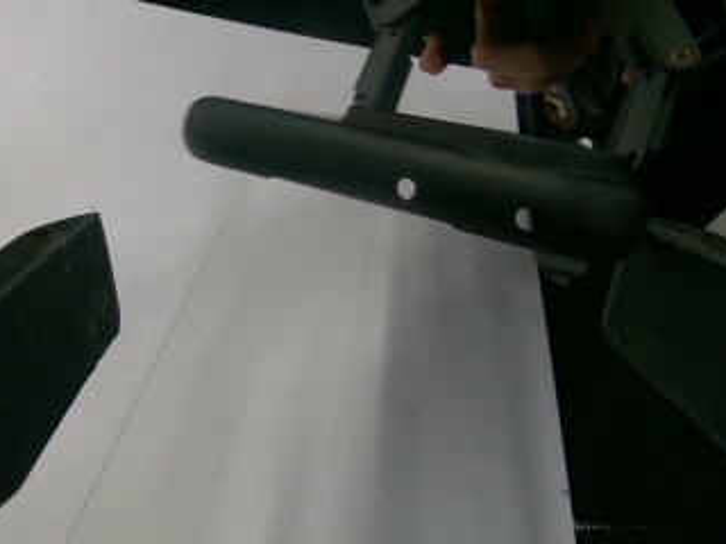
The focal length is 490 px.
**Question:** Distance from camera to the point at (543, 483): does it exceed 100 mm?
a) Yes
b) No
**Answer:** a) Yes

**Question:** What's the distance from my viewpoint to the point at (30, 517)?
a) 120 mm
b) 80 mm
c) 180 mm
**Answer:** c) 180 mm

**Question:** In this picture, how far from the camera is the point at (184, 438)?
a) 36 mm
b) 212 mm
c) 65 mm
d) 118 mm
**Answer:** b) 212 mm

